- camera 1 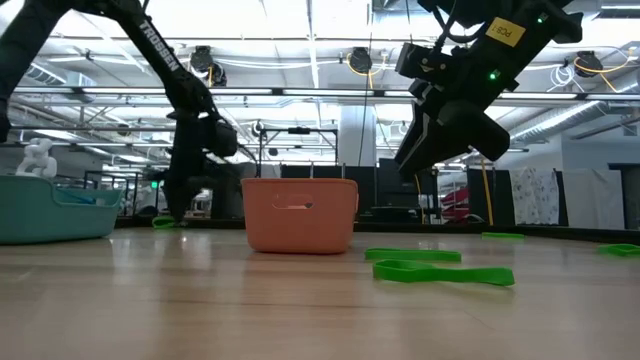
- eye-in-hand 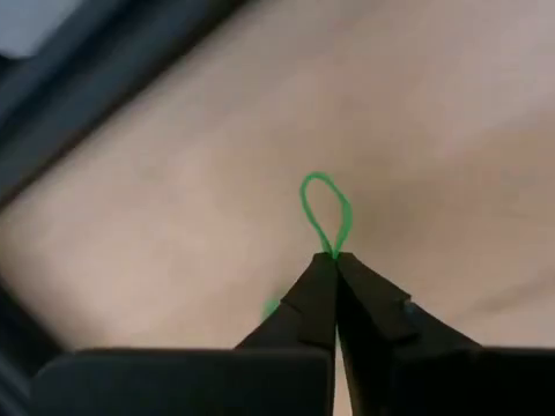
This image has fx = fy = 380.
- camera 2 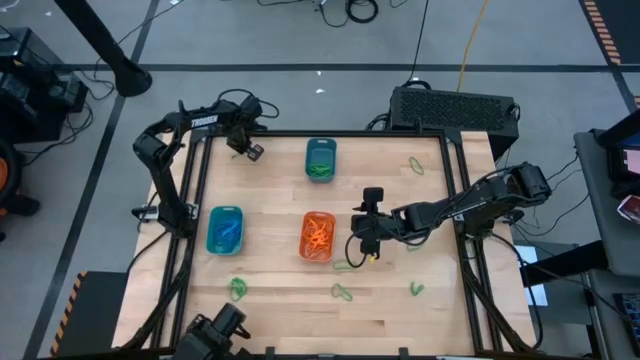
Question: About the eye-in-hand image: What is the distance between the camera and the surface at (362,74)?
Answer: approx. 3.7 inches

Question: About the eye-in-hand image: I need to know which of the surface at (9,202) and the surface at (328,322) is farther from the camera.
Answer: the surface at (9,202)

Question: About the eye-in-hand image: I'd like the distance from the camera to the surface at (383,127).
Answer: approx. 3.9 inches

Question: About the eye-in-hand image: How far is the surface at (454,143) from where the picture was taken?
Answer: approx. 3.8 inches

